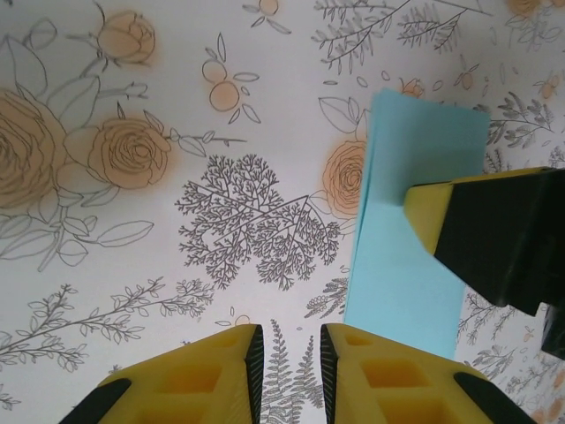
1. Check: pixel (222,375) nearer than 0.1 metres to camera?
yes
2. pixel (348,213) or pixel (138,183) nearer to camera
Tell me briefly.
Pixel (138,183) sits closer.
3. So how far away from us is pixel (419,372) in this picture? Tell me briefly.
It's 0.068 metres away.
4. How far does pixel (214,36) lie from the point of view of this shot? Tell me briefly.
Pixel (214,36) sits about 0.133 metres away.
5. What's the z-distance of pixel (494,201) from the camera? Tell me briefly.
0.145 metres.
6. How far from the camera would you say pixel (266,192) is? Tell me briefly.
That's 0.157 metres.
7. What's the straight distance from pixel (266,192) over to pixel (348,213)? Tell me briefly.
About 0.049 metres.
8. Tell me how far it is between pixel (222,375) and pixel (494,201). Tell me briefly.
Somewhere around 0.134 metres.
